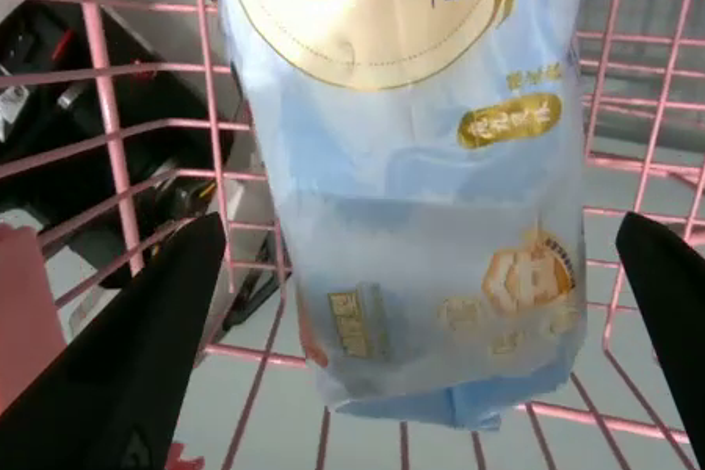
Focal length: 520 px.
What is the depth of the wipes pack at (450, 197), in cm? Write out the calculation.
True size: about 6.5 cm
Endpoints: (273, 199), (580, 197)
Apparent size = sqrt((580 - 273)^2 + (199 - 197)^2) = 307 px
Distance = focal length * true size / apparent size = 520 * 6.5 / 307 = 11.0 cm
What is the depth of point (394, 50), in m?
0.09
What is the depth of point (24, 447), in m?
0.07
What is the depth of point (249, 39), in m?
0.10
